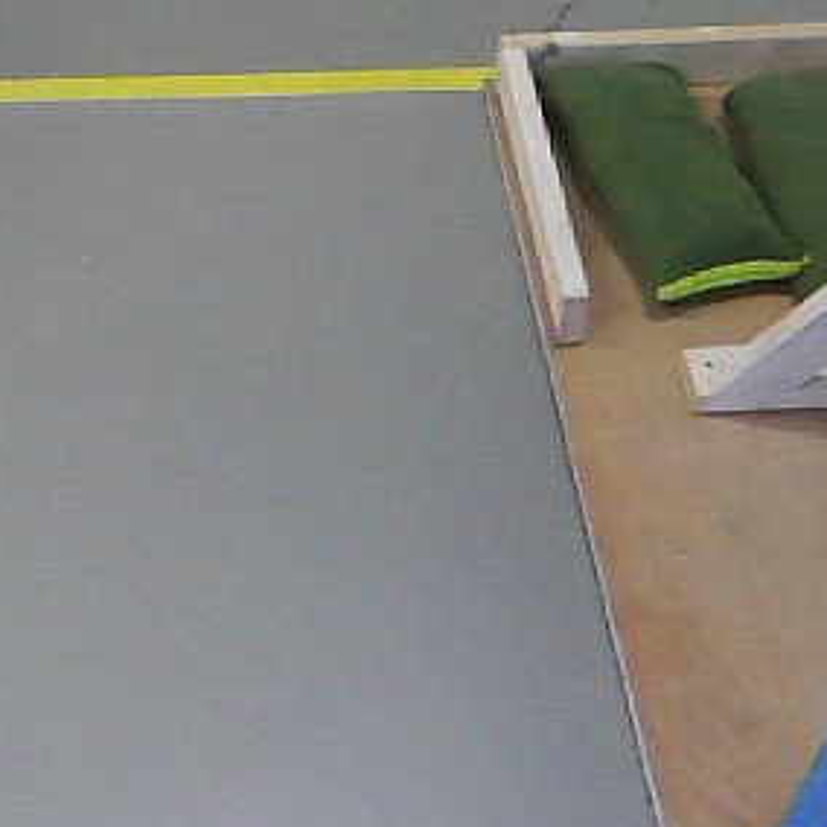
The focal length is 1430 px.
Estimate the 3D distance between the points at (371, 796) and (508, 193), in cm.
91.2
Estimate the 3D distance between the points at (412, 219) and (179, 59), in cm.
51.3
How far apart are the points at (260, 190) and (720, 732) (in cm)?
96.6
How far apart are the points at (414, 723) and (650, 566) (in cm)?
31.6
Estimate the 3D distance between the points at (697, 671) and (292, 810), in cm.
43.7
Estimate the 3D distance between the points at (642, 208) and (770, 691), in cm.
66.4
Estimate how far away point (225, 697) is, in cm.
147.5
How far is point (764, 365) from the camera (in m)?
1.626
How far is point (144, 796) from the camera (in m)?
1.399
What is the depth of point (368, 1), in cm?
229.7
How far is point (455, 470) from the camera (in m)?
1.667
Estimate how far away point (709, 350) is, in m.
1.725
